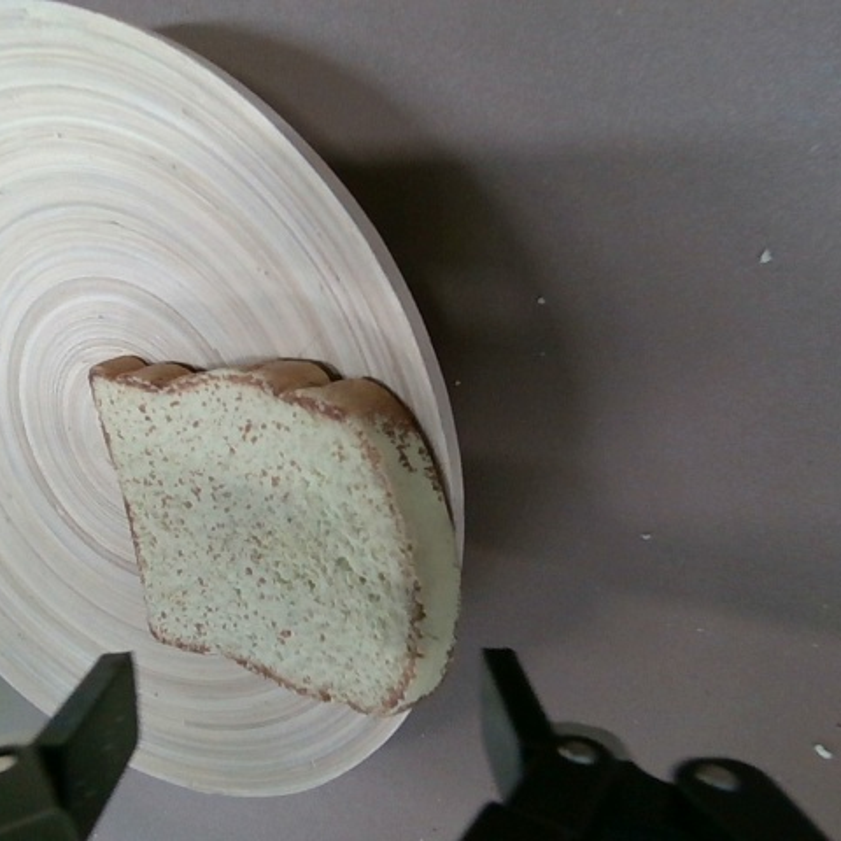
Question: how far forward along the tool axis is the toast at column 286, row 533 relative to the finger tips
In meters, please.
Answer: 0.049

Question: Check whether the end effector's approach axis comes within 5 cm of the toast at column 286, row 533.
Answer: yes

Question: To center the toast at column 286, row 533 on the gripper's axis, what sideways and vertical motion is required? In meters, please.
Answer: 0.009 to the left, 0.020 up

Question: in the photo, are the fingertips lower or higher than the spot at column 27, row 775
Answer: higher

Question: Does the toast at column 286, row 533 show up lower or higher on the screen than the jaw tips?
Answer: higher

